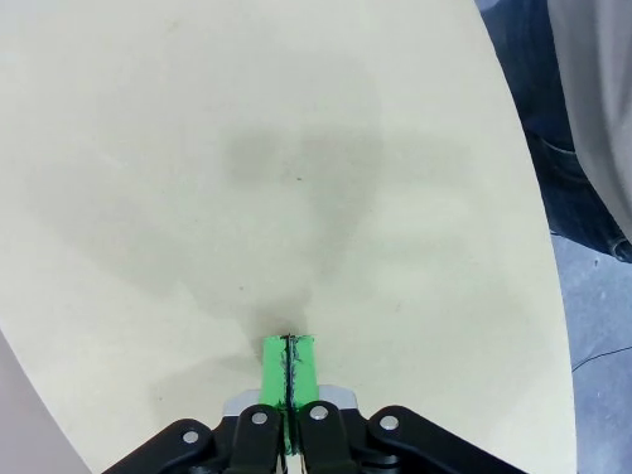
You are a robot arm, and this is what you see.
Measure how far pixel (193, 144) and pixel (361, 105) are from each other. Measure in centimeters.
About 5.9 centimeters apart.
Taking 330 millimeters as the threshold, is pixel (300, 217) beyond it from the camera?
no
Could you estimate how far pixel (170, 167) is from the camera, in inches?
Depth: 6.0 inches.
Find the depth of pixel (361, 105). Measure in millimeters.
It's about 154 millimeters away.
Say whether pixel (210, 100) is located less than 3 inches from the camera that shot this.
no
